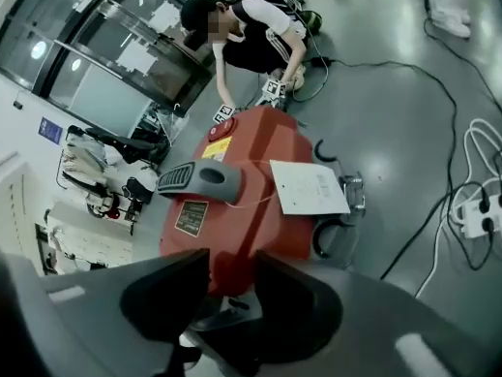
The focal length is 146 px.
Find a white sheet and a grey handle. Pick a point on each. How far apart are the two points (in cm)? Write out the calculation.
White sheet: pixel (308, 189), depth ≈ 12.8 cm
Grey handle: pixel (200, 180), depth ≈ 12.0 cm
Difference in the image plane ≈ 9.7 cm
Depth difference = 12.8 − 12.0 = 0.8 cm
Distance = √(difference in the image plane² + depth difference²) = √(9.7² + 0.8²) = 9.7 cm
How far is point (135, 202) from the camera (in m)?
2.251
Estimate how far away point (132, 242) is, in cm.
219.8
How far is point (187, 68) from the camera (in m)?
2.079
